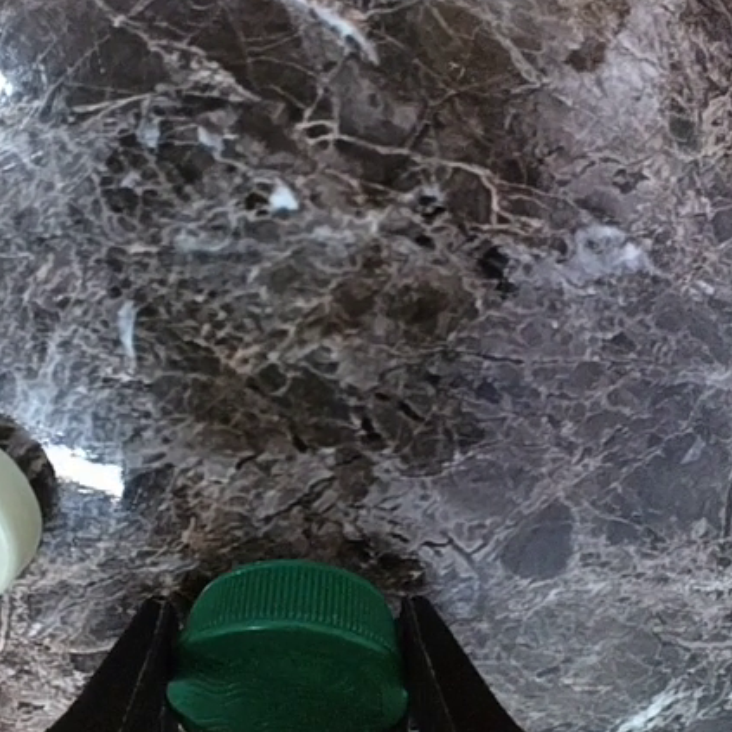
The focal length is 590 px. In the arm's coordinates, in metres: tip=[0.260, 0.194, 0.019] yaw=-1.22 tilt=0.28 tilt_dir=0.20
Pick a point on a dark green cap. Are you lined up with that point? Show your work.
Dark green cap: pixel (288, 644)
Spot straight below the gripper: (286, 626)
Error right in the image ≈ 0.000 m
Error up in the image ≈ 0.009 m (as if seen from straight overhead; perspective puts the point's pixel below the landing spot)
Image right, in the arm's axes = (cos(yaw), sin(yaw)) = (cos(-1.22), sin(-1.22)) = (0.344, -0.939)
Image up, in the arm's axes = (-sin(yaw), cos(yaw)) = (0.939, 0.344)
Move = error right * image right + error up * image up = 0.000 * (0.344, -0.939) + 0.009 * (0.939, 0.344) = (0.008, 0.003) m
New position = tip + move = (0.260, 0.194) + (0.008, 0.003) = (0.268, 0.197) m
Length of the move = sqrt(0.008^2 + 0.003^2) = 0.009 m
Lined up (within 0.02 m)? 0.009 < 0.02, so yes
